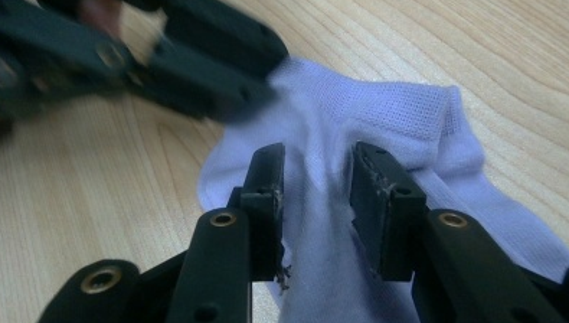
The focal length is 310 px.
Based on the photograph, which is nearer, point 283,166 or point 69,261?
point 283,166

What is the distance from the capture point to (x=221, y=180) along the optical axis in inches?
4.24

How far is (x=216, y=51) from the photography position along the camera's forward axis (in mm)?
106

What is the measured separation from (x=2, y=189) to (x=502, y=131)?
22.3 centimetres

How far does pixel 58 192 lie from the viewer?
0.481ft

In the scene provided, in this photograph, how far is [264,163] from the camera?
8.3 centimetres

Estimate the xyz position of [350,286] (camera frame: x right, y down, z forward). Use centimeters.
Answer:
(1.8, 3.5, 8.7)

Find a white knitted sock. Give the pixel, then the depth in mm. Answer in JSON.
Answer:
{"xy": [385, 120], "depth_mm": 92}

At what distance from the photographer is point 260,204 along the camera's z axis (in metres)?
0.07

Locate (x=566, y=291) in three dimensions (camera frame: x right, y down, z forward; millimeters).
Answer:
(50, 23, 55)

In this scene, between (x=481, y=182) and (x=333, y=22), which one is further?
(x=333, y=22)

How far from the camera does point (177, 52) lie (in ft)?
0.28

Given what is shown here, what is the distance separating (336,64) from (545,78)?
7.7 centimetres

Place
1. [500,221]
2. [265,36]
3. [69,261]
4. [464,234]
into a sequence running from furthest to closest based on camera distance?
[69,261] → [265,36] → [500,221] → [464,234]

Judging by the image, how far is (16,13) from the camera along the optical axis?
71 mm

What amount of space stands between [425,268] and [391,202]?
0.049ft

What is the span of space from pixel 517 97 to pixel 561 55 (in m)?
0.02

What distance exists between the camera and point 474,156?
92mm
